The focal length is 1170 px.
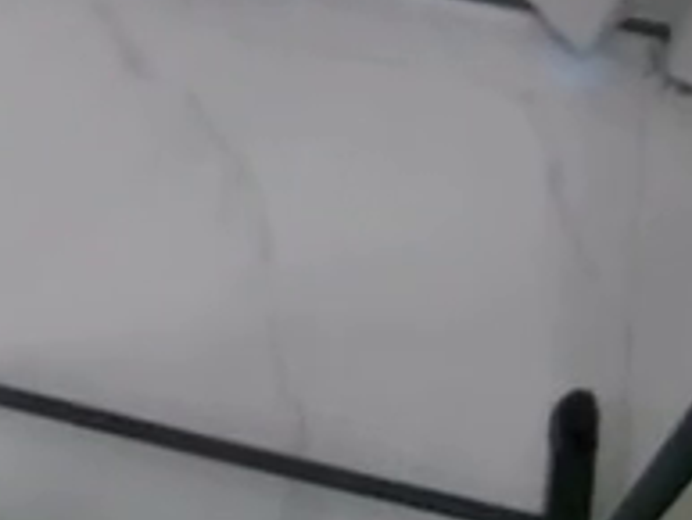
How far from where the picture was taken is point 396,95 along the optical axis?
1300mm

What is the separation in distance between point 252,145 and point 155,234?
15.1 cm

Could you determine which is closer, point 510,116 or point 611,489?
point 611,489

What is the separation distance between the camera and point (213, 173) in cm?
122.1

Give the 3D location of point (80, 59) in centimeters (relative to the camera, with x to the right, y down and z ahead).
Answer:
(-30.3, -22.8, 128.3)

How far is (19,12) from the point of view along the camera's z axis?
130.7cm

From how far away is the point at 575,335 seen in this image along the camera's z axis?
1.173 meters

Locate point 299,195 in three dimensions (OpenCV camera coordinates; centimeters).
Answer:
(-5.1, -6.9, 121.9)

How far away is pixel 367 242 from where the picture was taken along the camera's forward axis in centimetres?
120.0

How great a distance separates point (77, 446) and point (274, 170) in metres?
0.360

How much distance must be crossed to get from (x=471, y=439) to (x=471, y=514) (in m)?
0.076

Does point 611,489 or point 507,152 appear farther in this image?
point 507,152

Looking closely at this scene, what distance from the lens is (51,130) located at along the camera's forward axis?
1.229 meters

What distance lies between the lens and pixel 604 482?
1.092 metres

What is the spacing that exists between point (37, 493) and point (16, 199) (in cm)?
31.5

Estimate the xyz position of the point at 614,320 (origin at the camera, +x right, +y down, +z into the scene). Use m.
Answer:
(0.261, 0.056, 1.185)

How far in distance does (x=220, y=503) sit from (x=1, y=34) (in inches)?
23.81

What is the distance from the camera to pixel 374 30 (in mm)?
1347

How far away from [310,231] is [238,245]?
7.6cm

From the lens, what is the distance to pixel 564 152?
4.226ft
